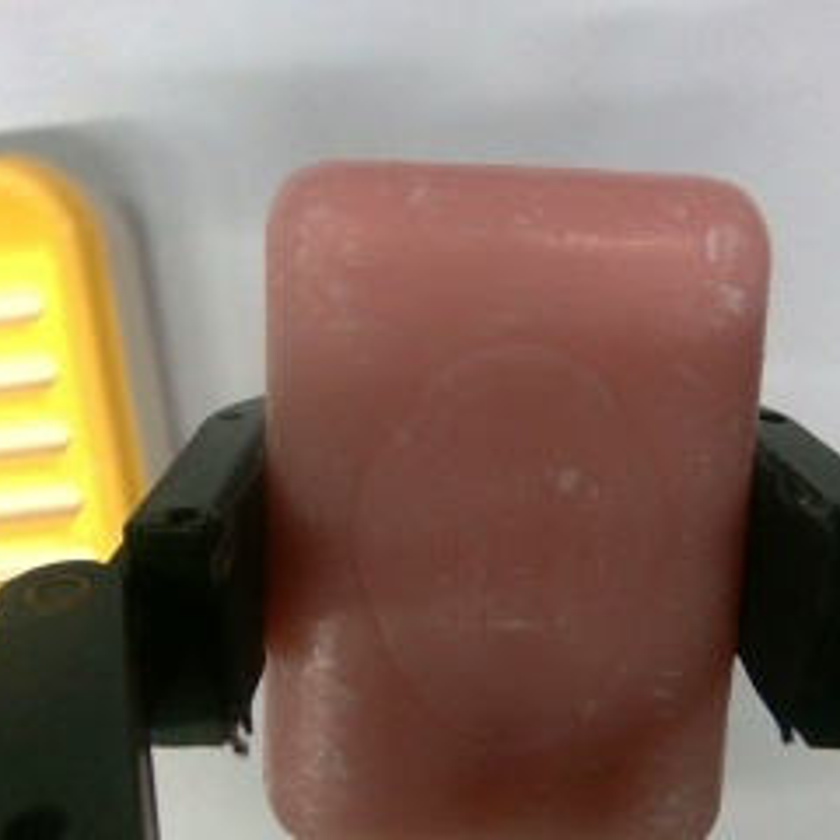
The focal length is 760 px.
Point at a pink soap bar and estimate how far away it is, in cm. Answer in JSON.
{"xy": [516, 309], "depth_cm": 7.1}
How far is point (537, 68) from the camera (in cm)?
18.8
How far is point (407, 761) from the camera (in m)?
0.076
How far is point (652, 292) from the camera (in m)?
0.071
